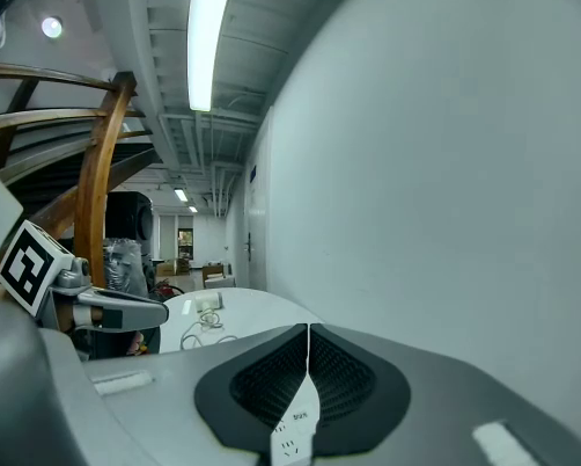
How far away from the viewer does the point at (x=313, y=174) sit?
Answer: About 0.659 m
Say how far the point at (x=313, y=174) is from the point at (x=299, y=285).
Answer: About 0.480 m
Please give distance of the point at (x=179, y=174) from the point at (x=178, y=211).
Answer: About 1.044 m
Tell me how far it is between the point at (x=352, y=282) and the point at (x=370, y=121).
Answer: About 0.437 m
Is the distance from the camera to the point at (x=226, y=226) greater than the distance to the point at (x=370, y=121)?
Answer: Yes
